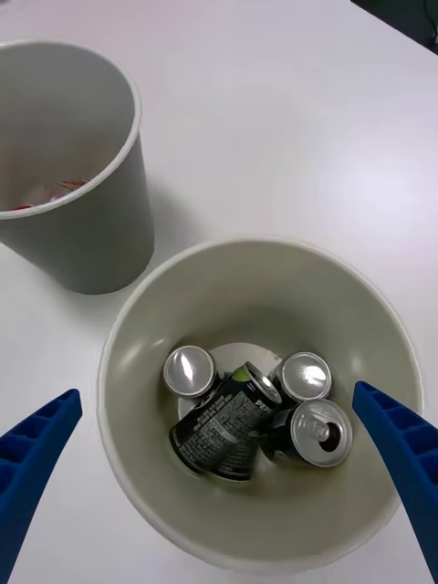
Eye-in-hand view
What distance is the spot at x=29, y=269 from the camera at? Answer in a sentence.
Along the camera's viewing axis, the spot at x=29, y=269 is 502 mm out.

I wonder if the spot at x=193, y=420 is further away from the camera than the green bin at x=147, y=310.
Yes

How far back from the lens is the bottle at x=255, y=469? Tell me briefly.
I can't spot any bottle.

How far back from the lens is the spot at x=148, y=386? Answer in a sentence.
From the viewpoint of this photo, the spot at x=148, y=386 is 315 mm away.

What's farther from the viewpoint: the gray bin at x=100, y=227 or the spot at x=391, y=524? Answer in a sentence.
Of the gray bin at x=100, y=227 and the spot at x=391, y=524, the one with the larger depth is the spot at x=391, y=524.

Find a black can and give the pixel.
x=220, y=424

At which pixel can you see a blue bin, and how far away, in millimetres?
I'd need a view that shows the blue bin, and this one doesn't.

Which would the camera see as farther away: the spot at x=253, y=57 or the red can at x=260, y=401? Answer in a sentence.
I can't tell, because I don't see any red can.

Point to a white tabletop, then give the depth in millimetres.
x=300, y=118, 601 mm

